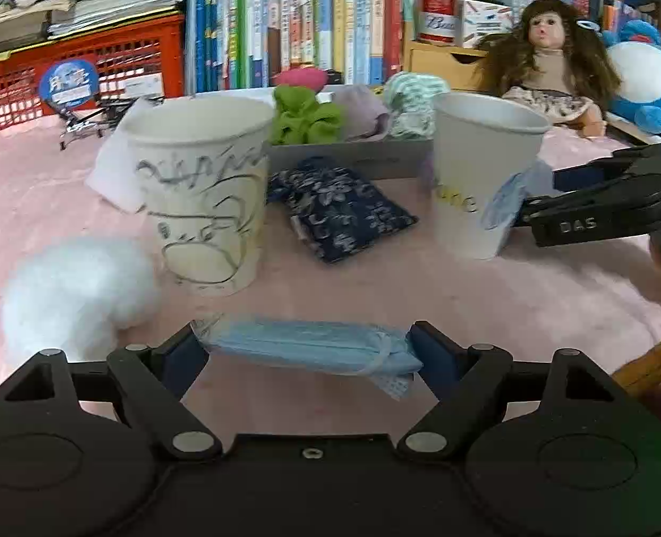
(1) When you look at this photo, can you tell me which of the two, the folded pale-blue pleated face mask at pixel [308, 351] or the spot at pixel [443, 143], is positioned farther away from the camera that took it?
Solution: the spot at pixel [443, 143]
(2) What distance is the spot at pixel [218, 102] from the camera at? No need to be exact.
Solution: about 19 cm
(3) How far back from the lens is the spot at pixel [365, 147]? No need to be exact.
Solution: about 29 cm
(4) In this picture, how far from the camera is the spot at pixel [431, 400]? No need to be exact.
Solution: about 15 cm
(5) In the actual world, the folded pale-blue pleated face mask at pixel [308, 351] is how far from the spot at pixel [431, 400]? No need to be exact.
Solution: about 6 cm
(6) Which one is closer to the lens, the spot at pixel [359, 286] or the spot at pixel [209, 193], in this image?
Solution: the spot at pixel [209, 193]
